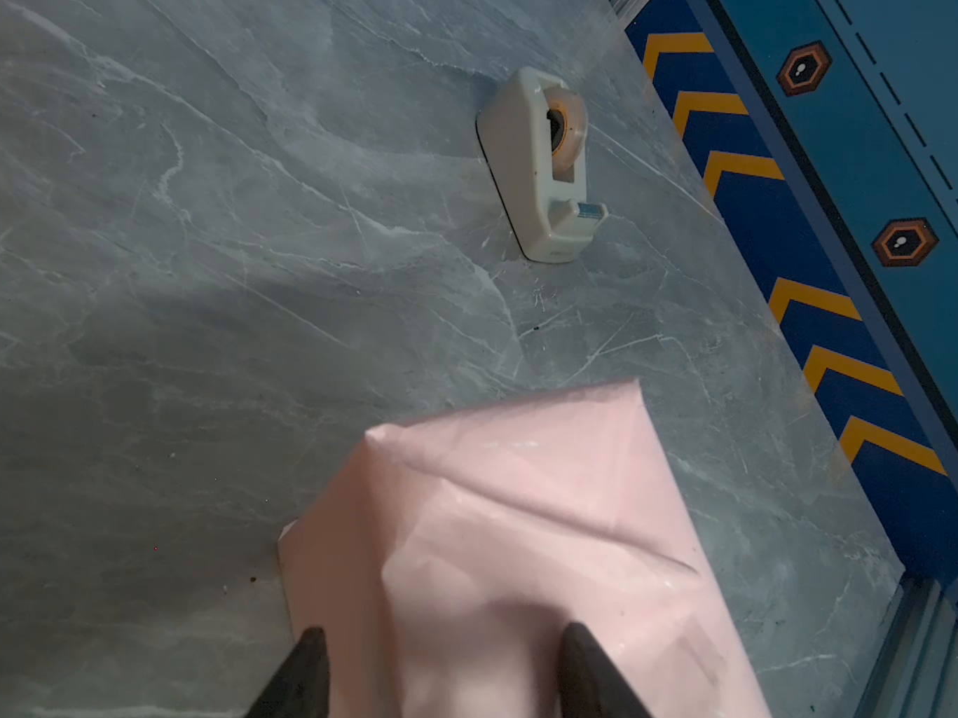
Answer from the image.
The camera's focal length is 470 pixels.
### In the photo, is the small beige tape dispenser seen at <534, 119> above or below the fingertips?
above

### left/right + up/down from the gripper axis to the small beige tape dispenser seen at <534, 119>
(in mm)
63 millimetres to the right and 94 millimetres up

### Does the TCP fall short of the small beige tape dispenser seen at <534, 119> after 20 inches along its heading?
nope

